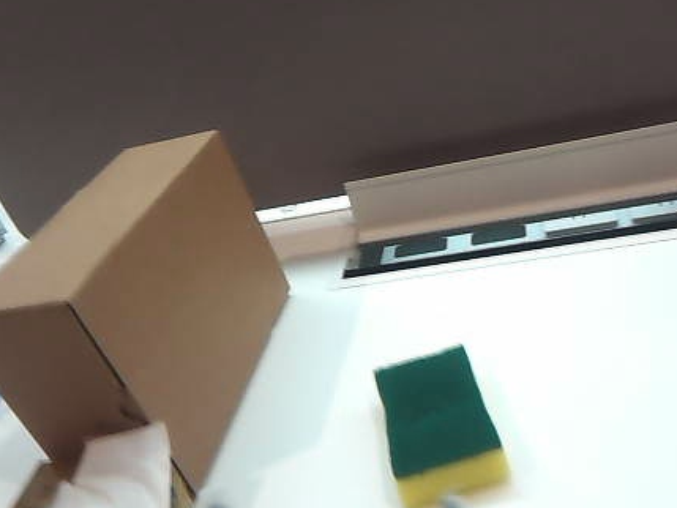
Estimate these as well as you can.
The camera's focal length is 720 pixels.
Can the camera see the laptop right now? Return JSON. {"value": false}
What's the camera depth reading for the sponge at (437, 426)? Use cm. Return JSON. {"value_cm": 46.0}
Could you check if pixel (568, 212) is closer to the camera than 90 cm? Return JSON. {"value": true}
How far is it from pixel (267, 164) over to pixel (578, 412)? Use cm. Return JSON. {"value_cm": 44.8}
